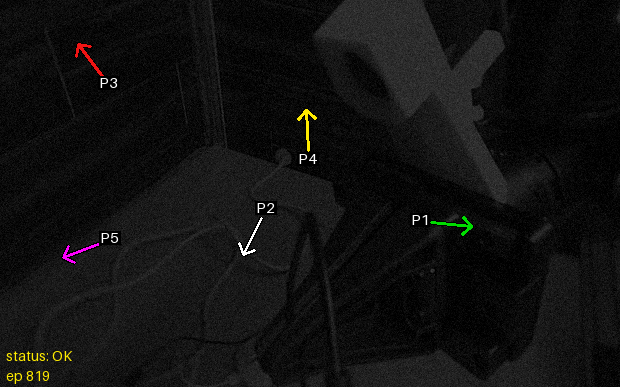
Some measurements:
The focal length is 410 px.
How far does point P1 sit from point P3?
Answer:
about 58.9 cm
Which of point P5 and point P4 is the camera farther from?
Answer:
point P4
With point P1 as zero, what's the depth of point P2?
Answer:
about 45.0 cm
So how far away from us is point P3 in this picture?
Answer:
about 57.1 cm
